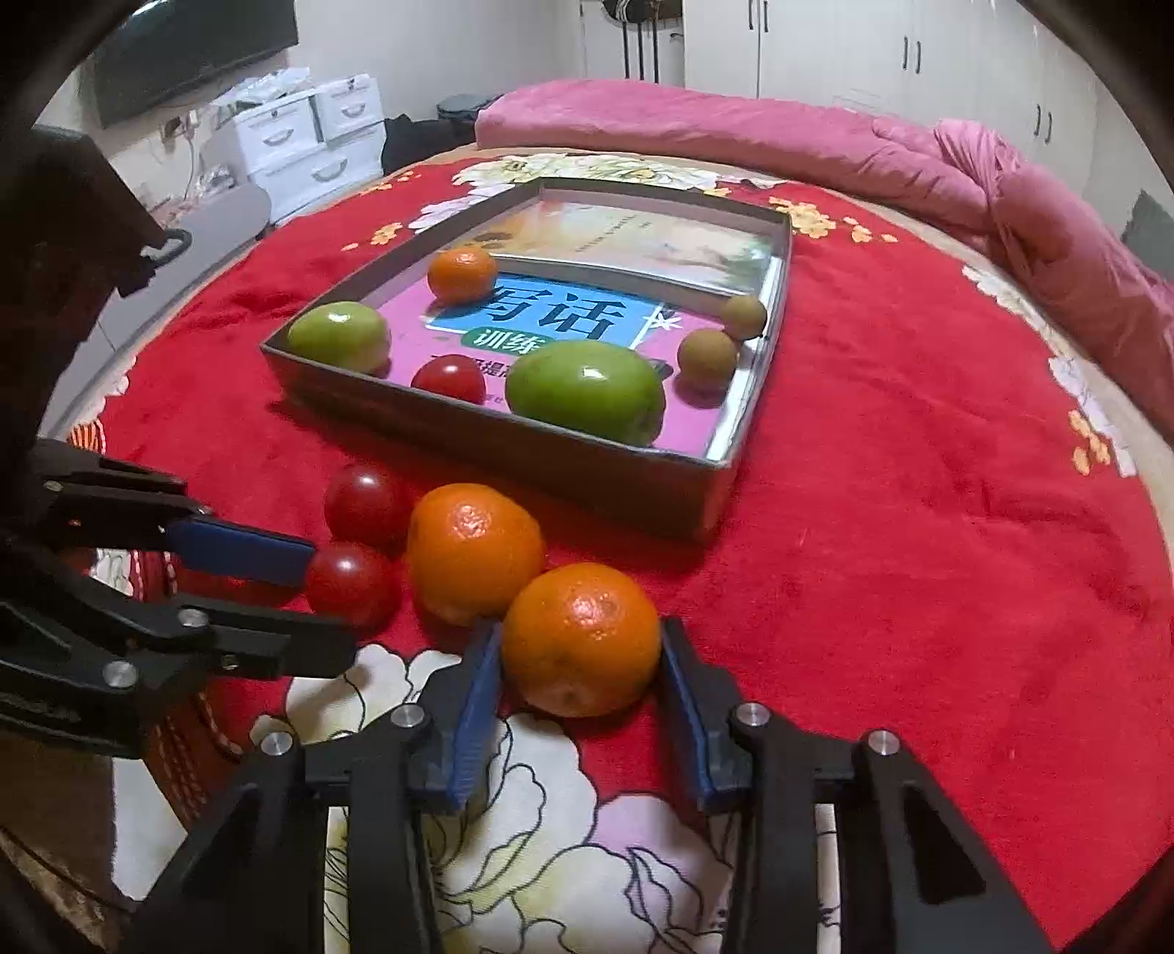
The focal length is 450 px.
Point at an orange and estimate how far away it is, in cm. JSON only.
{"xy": [580, 641], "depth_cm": 9.7}
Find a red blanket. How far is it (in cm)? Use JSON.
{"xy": [931, 558], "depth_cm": 12.4}
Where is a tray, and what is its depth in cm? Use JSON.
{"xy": [593, 260], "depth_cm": 23.5}
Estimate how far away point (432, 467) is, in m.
0.163
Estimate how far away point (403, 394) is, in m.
0.142
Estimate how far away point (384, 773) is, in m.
0.061
